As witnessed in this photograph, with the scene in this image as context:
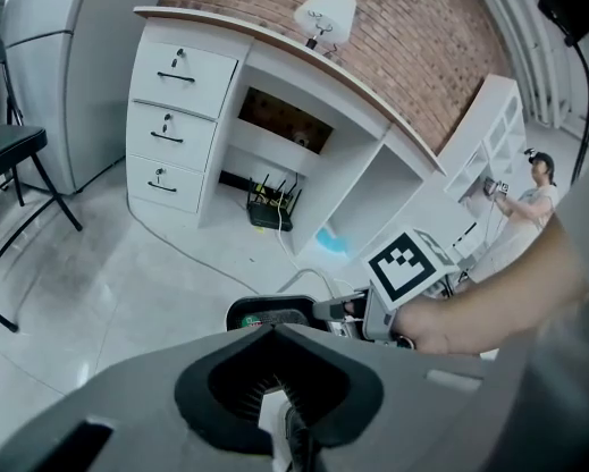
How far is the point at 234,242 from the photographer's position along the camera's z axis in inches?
29.55

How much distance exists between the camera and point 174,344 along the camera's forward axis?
0.358 metres

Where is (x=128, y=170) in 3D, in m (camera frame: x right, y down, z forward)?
(-0.604, -0.254, 0.441)

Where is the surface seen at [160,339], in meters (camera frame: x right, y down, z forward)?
(-0.366, 0.294, 0.343)

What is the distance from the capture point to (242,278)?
640 millimetres

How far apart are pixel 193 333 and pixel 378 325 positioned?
0.502 m

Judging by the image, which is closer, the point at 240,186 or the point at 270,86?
the point at 270,86

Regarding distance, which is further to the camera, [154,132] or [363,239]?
[363,239]

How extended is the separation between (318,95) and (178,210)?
65.3 centimetres

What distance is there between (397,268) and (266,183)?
1.078 metres

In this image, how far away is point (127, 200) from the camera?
571 millimetres

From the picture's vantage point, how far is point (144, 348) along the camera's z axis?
301 mm

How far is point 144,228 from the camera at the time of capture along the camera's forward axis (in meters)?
0.540

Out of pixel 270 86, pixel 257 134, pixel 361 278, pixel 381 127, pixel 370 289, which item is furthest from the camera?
pixel 361 278

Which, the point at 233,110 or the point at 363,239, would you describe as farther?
the point at 363,239

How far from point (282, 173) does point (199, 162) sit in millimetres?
655

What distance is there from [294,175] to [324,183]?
30.2cm

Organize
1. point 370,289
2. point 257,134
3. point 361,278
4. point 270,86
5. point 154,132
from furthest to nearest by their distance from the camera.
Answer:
point 361,278
point 257,134
point 270,86
point 154,132
point 370,289

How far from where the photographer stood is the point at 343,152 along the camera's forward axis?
750 millimetres

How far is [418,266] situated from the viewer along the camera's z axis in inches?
5.55

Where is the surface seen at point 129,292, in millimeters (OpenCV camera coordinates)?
(-503, 174, 370)

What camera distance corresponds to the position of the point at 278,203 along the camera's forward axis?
1.126 metres

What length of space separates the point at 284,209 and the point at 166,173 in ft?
2.398
